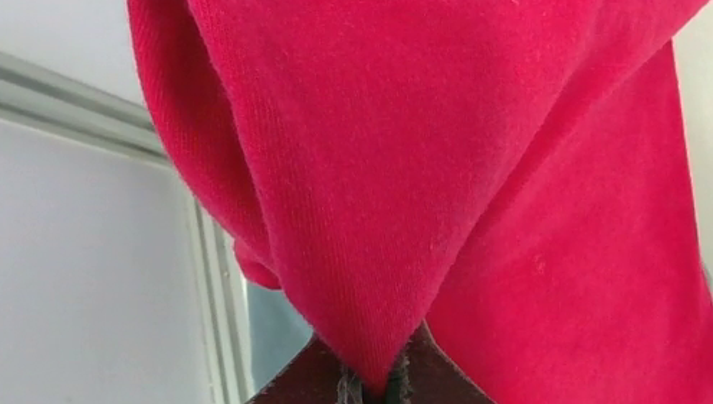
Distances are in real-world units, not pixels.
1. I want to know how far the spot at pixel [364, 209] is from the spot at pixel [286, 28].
Around 3.1 cm
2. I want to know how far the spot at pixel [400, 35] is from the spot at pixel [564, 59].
Around 4.2 cm
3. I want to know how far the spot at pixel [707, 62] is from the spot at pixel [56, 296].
Around 42.5 cm
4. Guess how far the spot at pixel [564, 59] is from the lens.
Around 13.1 cm
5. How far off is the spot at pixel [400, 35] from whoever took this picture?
Around 11.1 cm
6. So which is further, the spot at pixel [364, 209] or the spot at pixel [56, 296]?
The spot at pixel [56, 296]
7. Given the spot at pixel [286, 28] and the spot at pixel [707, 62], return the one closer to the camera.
The spot at pixel [286, 28]
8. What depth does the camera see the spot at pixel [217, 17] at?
Around 9.3 cm
